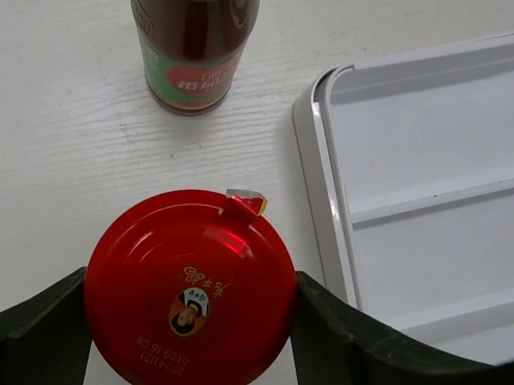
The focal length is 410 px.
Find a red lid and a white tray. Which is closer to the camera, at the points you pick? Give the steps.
Red lid: at (190, 281), depth: about 11.9 cm
White tray: at (425, 145), depth: about 26.1 cm
Compare the depths: 11.9 < 26.1
Closer: red lid
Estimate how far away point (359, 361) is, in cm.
7.6
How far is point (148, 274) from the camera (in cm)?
11.9
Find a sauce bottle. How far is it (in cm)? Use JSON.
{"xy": [195, 23], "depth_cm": 14.5}
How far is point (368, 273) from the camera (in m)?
0.260
